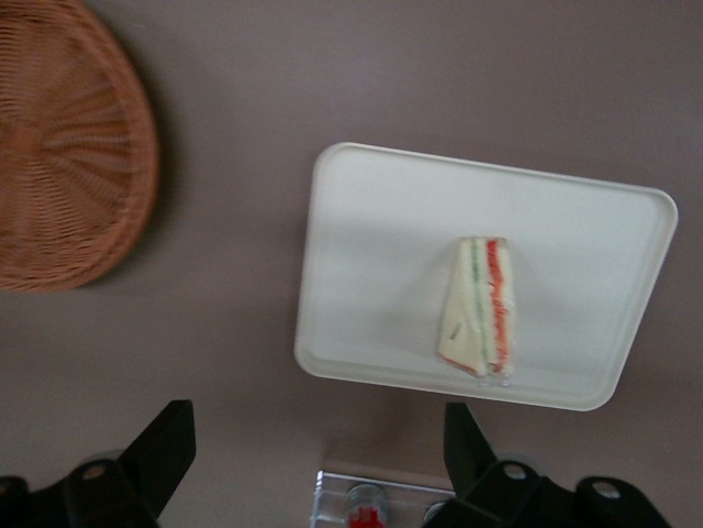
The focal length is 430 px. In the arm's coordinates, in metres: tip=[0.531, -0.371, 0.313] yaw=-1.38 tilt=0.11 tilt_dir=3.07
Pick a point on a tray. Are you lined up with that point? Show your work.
Tray: at (363, 252)
Where the gripper would land: (349, 242)
Gap right in the picture: about 0.014 m
Gap up in the picture: about -0.011 m
Picture right, in the arm's axes = (cos(yaw), sin(yaw)) = (cos(-1.38), sin(-1.38)) = (0.190, -0.982)
Picture up, in the arm's axes = (-sin(yaw), cos(yaw)) = (0.982, 0.190)
Move = gap right * picture right + gap up * picture up = 0.014 * (0.190, -0.982) + (-0.011) * (0.982, 0.190) = (-0.008, -0.016) m
New position = tip + move = (0.531, -0.371) + (-0.008, -0.016) = (0.523, -0.387) m
Distance to move = sqrt((-0.008)^2 + (-0.016)^2) = 0.018 m
Lined up (within 0.02 m)? 0.018 < 0.02, so yes
